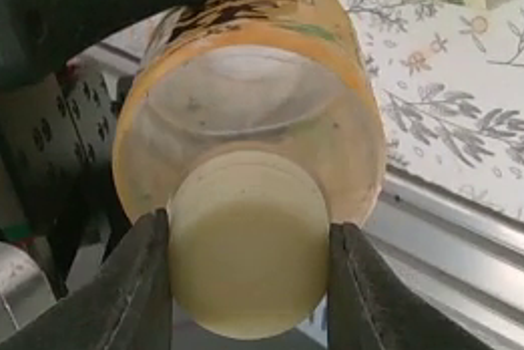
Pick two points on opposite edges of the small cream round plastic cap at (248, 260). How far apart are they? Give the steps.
Physical size: about 3.4 cm
Edge pixels: (248, 151), (248, 338)
Size in pixels = 338 - 151 = 187 px
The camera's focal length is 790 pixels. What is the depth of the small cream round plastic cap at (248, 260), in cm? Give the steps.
Distance from the camera = focal length * physical size / size in pixels = 790 * 3.4 / 187 = 14.4 cm
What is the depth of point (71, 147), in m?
0.220
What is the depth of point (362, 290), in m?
0.104
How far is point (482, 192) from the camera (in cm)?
40.2
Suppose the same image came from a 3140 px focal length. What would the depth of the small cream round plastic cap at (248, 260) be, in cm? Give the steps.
Distance from the camera = focal length * physical size / size in pixels = 3140 * 3.4 / 187 = 57.1 cm
